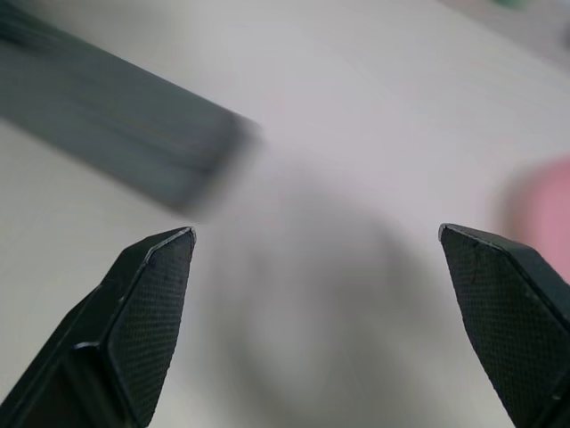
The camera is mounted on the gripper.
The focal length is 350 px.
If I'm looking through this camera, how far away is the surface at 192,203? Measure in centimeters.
17.0
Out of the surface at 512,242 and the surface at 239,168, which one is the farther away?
surface at 239,168
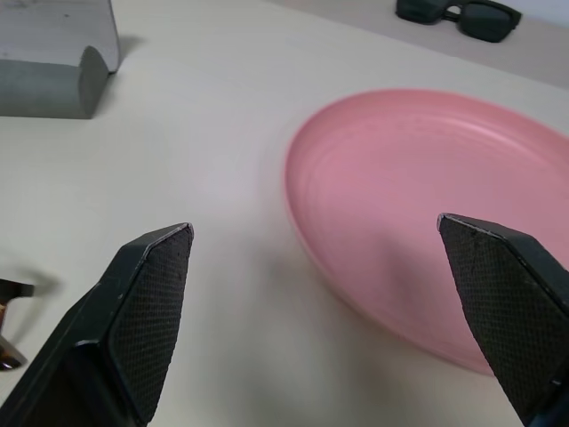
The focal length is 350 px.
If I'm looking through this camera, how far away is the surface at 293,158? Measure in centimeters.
20.3
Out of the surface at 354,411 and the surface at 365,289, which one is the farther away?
surface at 365,289
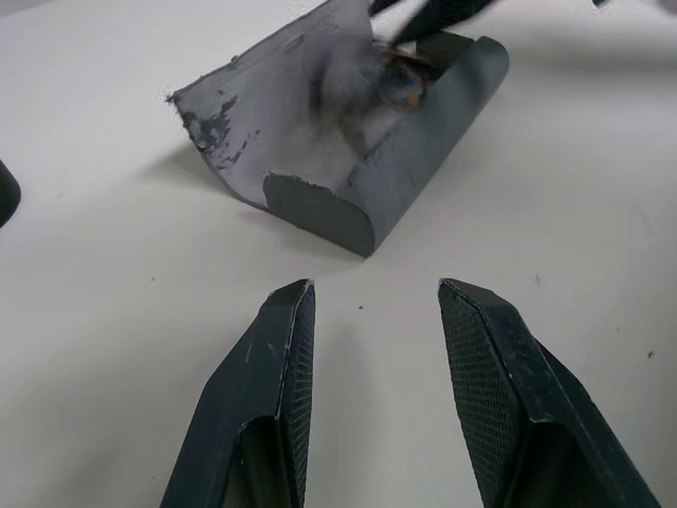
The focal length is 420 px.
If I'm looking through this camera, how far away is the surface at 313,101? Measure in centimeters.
23.4
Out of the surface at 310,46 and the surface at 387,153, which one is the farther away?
surface at 310,46
